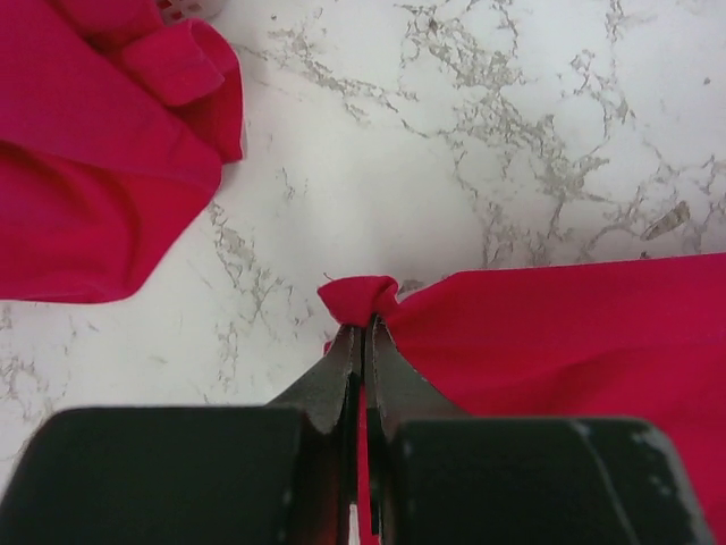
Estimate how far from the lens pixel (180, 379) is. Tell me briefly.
From the viewpoint of this photo, pixel (180, 379) is 9.5 inches away.
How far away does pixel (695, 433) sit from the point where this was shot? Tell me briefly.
The camera is separated from pixel (695, 433) by 7.6 inches.
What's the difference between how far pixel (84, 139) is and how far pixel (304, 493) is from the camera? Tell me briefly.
The front-to-back separation from pixel (304, 493) back to pixel (84, 139) is 5.9 inches.
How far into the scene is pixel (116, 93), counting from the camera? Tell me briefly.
From where the picture was taken, pixel (116, 93) is about 7.1 inches away.
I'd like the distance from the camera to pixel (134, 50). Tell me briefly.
In camera coordinates, pixel (134, 50) has a depth of 7.1 inches.
